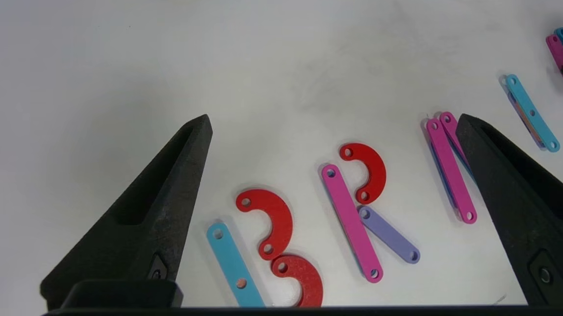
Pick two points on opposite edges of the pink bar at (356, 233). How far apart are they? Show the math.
Physical span ~ 13.0 cm
Endpoints: (327, 165), (377, 281)
Span in pixels = sqrt((377 - 327)**2 + (281 - 165)**2) = 126 px
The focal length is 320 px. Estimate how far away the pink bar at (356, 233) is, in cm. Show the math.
Depth = focal length * physical span / span in pixels = 320 * 13.0 / 126 = 33.0 cm
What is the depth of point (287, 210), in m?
0.319
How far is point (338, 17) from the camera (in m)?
0.393
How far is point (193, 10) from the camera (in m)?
0.350
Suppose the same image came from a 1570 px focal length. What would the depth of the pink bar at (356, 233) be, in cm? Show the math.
Depth = focal length * physical span / span in pixels = 1570 * 13.0 / 126 = 162.0 cm
